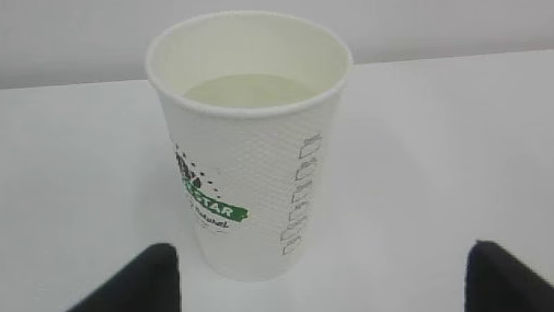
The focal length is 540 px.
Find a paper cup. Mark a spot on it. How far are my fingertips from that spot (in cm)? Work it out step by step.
Where the fingertips would meet: pixel (323, 282), depth ≈ 12.0 cm
Paper cup: pixel (250, 142), depth ≈ 20.6 cm
Ahead = object depth - fingertip depth = 20.6 - 12.0 = 8.6 cm
Right of the fingertips ≈ -2.6 cm
Down from the fingertips ≈ -3.1 cm
Total distance = √(ahead² + right² + down²) = √(8.6² + (-2.6)² + (-3.1)²) = 9.5 cm
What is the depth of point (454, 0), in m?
0.472
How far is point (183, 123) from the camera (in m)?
0.208
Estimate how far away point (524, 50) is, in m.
0.535
